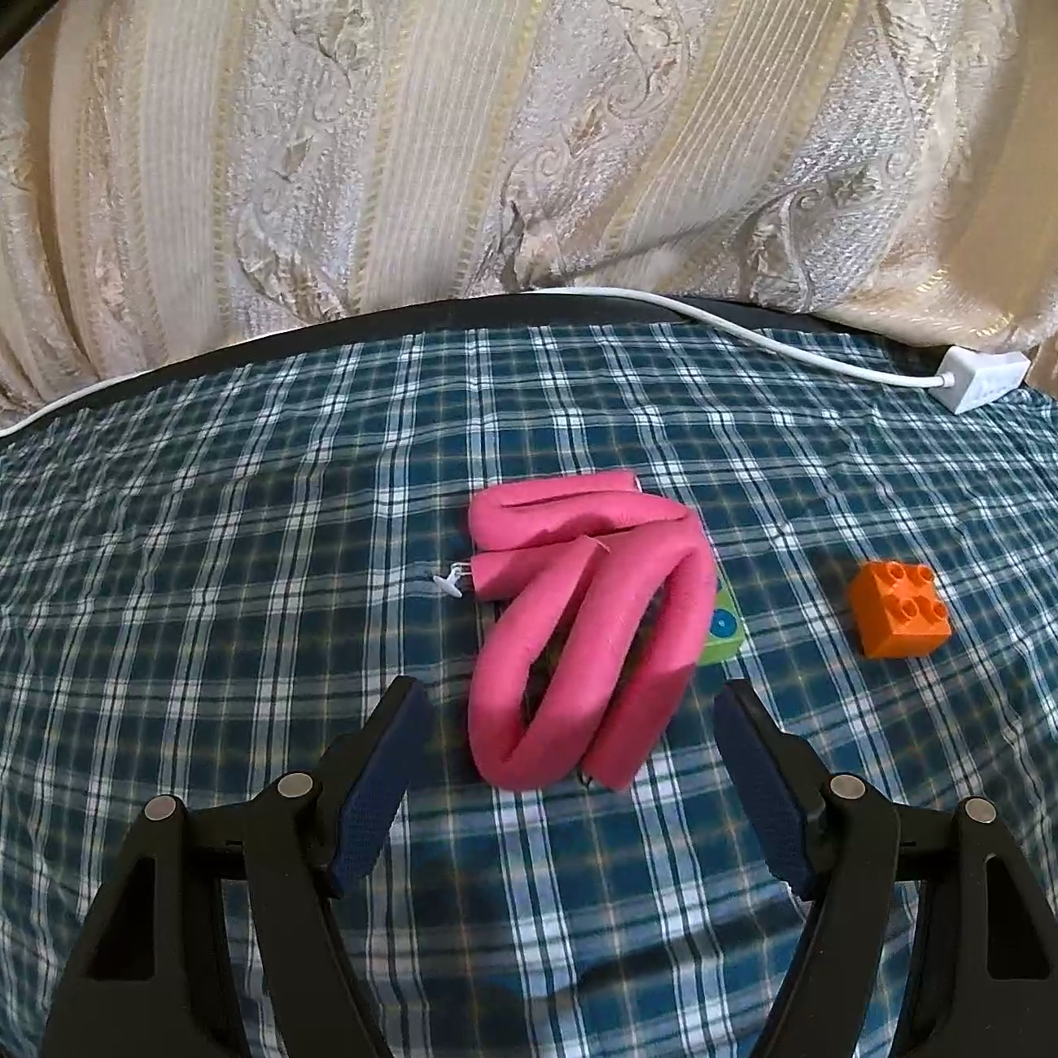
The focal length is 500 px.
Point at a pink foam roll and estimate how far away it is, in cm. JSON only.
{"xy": [592, 627], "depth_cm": 12.1}
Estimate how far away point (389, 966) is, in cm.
8.8
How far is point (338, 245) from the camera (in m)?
0.246
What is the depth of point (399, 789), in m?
0.089
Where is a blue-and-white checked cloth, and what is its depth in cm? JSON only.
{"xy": [242, 505], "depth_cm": 18.2}
